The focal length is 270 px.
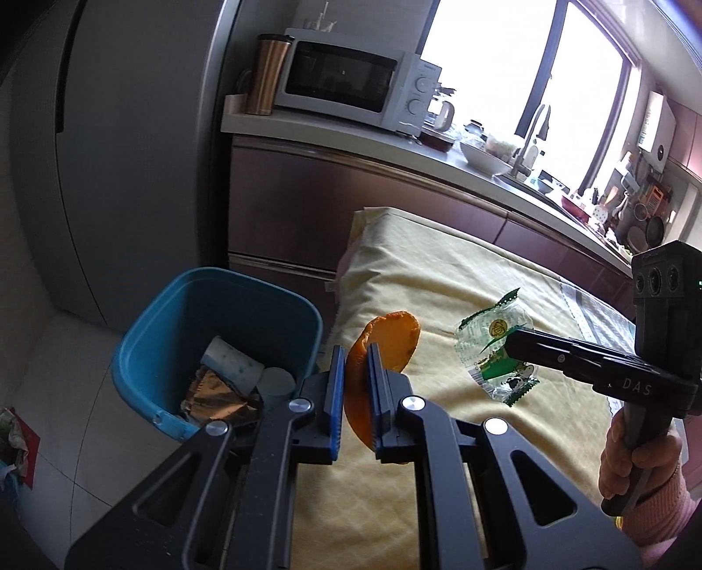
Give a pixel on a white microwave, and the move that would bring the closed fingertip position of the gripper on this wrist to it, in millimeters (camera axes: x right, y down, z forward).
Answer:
(351,79), offset (-6, -572, 432)

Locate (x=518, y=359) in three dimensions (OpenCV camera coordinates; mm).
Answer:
(105, 48, 146)

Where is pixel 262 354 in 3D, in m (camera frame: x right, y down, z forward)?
(-0.124, 0.096, 0.342)

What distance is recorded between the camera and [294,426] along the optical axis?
0.071m

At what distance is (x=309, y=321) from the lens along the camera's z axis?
0.300 metres

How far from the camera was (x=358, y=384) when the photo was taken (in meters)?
0.108

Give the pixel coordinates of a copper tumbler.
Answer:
(268, 75)

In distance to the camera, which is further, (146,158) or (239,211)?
(239,211)

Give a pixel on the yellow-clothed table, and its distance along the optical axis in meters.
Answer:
(439, 281), 0.302 meters

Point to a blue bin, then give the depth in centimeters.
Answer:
(176,316), 27.2 centimeters

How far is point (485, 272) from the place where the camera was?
36.9 cm

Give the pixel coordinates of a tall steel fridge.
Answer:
[110,154]

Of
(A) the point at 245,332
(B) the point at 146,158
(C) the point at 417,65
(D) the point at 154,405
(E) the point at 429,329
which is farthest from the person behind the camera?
(C) the point at 417,65

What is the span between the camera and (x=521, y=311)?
154mm

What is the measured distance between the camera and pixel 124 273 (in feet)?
1.881

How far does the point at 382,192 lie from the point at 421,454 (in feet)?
1.941

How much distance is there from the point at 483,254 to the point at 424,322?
23.0 cm

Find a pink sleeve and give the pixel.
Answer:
[664, 509]

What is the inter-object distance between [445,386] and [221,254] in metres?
0.692

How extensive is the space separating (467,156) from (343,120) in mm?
375

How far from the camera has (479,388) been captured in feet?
0.659

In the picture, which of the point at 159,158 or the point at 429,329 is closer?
the point at 429,329

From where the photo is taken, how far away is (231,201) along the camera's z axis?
1.910 feet
